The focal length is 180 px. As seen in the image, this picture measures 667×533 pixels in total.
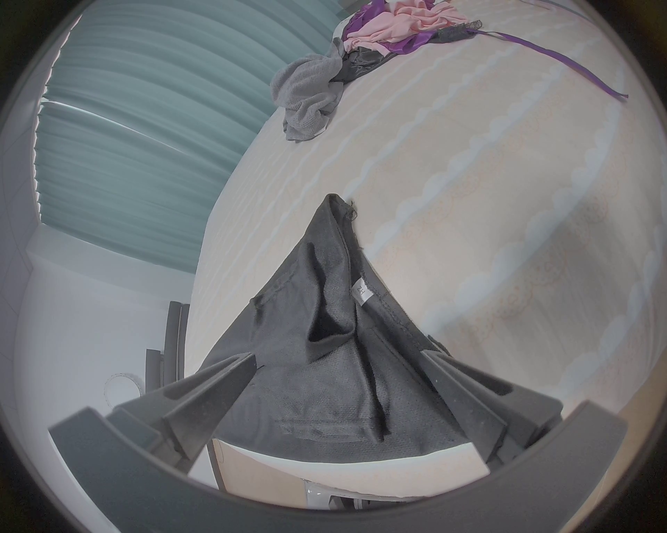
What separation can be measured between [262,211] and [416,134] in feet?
1.019

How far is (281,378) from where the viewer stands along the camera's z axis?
0.161 metres

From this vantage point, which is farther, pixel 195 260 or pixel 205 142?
pixel 195 260

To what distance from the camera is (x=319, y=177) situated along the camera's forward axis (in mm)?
235

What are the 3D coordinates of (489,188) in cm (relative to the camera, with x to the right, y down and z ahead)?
(10.6, -5.3, 9.3)

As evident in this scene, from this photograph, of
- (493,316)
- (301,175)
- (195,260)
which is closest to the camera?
(493,316)

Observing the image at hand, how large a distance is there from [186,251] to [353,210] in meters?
2.607

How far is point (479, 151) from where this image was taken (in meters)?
0.100

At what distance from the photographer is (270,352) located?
0.588ft

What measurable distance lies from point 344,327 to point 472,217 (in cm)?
11.7

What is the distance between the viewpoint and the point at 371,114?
0.200 meters

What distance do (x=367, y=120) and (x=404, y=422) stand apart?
314 millimetres

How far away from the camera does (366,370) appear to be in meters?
0.110

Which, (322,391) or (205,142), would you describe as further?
(205,142)

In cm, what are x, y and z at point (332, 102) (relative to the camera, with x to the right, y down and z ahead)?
(-0.2, -31.6, 27.3)

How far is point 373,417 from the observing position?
93mm

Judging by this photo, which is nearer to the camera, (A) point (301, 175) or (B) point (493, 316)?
(B) point (493, 316)

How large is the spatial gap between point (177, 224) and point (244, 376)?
2332mm

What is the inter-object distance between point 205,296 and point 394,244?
0.717 meters

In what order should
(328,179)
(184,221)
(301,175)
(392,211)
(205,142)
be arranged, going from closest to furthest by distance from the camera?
(392,211)
(328,179)
(301,175)
(205,142)
(184,221)

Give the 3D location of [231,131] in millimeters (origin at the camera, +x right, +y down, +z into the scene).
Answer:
(-803, -1064, 1093)

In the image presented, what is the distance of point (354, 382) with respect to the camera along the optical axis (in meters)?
0.111

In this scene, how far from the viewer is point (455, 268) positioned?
0.332ft
